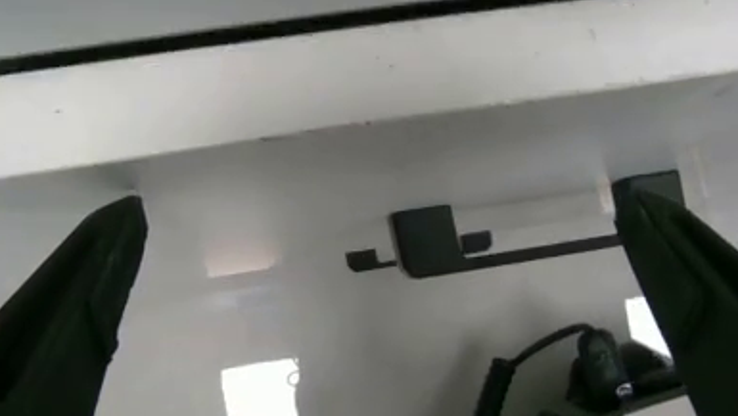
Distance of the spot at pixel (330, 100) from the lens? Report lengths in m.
Approximately 0.107 metres.
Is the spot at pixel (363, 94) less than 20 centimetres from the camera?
Yes.
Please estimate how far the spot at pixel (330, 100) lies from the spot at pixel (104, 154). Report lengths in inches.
That's roughly 1.5 inches.
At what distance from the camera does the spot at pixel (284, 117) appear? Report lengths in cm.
Depth: 10.6 centimetres.
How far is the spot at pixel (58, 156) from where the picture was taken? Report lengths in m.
Approximately 0.101 metres.
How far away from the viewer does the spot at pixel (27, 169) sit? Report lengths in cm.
Looks like 10.1 centimetres.
